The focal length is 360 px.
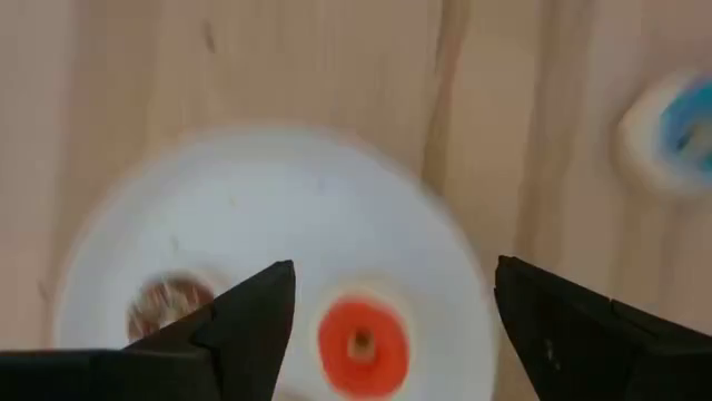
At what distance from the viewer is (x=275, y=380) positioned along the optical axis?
0.09 meters

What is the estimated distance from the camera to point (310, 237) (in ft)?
0.57

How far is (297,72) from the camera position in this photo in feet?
0.58

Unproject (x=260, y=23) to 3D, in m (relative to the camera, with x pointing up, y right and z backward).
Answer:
(0.089, -0.048, -0.176)

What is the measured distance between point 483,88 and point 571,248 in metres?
0.09

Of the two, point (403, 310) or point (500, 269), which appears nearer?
point (500, 269)

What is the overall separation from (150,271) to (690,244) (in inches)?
10.16

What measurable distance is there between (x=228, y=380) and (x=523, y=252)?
147mm

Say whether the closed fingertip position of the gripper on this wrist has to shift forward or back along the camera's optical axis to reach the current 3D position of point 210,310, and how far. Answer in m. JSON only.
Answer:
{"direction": "back", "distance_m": 0.037}

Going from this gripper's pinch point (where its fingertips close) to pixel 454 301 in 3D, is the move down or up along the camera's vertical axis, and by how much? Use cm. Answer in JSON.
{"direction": "down", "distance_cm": 2.4}

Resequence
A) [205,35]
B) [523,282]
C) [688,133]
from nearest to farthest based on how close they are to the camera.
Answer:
[523,282] < [688,133] < [205,35]

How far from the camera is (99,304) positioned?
17.0 centimetres

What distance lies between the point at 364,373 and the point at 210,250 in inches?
3.74

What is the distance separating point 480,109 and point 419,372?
127 millimetres

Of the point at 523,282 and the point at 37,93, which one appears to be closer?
the point at 523,282

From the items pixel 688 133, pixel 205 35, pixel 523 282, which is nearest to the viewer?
pixel 523 282

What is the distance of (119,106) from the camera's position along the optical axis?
0.594 ft

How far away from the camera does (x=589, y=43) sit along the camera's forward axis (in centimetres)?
16.8

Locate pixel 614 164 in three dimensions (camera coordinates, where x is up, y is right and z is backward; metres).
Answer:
(0.019, 0.120, -0.168)

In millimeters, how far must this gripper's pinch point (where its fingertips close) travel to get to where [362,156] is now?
61

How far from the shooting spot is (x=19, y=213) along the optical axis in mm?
185

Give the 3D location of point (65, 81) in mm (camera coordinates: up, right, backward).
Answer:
(62, -150, -182)

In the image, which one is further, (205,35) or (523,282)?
(205,35)

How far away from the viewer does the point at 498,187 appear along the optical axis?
17.1 centimetres

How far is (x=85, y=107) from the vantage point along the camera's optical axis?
0.18 m

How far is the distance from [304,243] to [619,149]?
15.4cm

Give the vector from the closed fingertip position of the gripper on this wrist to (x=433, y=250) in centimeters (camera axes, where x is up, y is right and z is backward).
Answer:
(-0.1, 2.3, -5.0)
